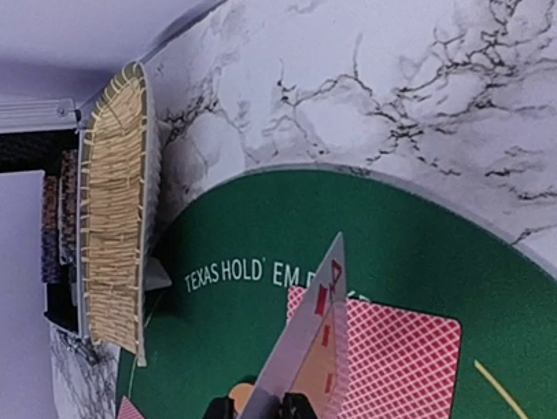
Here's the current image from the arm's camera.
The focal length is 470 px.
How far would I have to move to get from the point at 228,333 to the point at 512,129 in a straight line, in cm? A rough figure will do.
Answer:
approx. 18 centimeters
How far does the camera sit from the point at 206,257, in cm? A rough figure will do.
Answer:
approx. 28 centimeters
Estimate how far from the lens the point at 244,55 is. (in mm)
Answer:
approx. 258 millimeters
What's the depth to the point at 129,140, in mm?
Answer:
approx. 362 millimeters
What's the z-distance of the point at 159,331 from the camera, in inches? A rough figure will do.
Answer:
approx. 13 inches
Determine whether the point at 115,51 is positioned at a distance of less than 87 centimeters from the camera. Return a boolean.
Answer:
true
